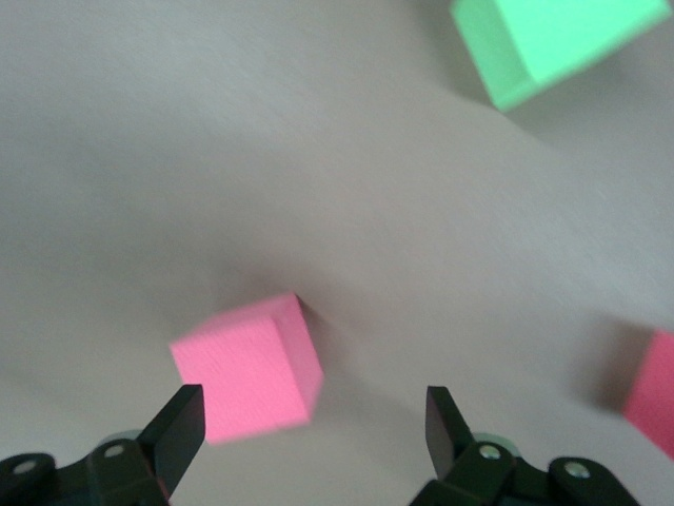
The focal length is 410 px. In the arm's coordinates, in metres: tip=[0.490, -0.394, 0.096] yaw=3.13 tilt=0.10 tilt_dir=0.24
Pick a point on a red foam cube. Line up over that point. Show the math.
Red foam cube: pixel (251, 355)
Where the gripper would land: (339, 333)
Error right in the picture ≈ -0.041 m
Error up in the picture ≈ 0.007 m (measured in the arm's xy plane; from this camera angle, the point appears below the landing spot)
Picture right, in the arm's axes = (cos(yaw), sin(yaw)) = (cos(3.13), sin(3.13)) = (-1.000, 0.012)
Picture up, in the arm's axes = (-sin(yaw), cos(yaw)) = (-0.012, -1.000)
Move = error right * picture right + error up * picture up = -0.041 * (-1.000, 0.012) + 0.007 * (-0.012, -1.000) = (0.041, -0.007) m
Goal = tip + move = (0.490, -0.394) + (0.041, -0.007) = (0.531, -0.401) m
Distance to move = sqrt(0.041^2 + (-0.007)^2) = 0.042 m
Lined up before moving (within 0.02 m)? 0.042 >= 0.02, so no
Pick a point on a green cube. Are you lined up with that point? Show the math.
Green cube: pixel (528, 44)
Where the gripper would land: (339, 333)
Error right in the picture ≈ 0.093 m
Error up in the picture ≈ 0.152 m
Picture right, in the arm's axes = (cos(yaw), sin(yaw)) = (cos(3.13), sin(3.13)) = (-1.000, 0.012)
Picture up, in the arm's axes = (-sin(yaw), cos(yaw)) = (-0.012, -1.000)
Move = error right * picture right + error up * picture up = 0.093 * (-1.000, 0.012) + 0.152 * (-0.012, -1.000) = (-0.095, -0.151) m
Goal = tip + move = (0.490, -0.394) + (-0.095, -0.151) = (0.395, -0.545) m
Distance to move = sqrt((-0.095)^2 + (-0.151)^2) = 0.178 m
Lined up (within 0.02 m)? 0.178 >= 0.02, so no
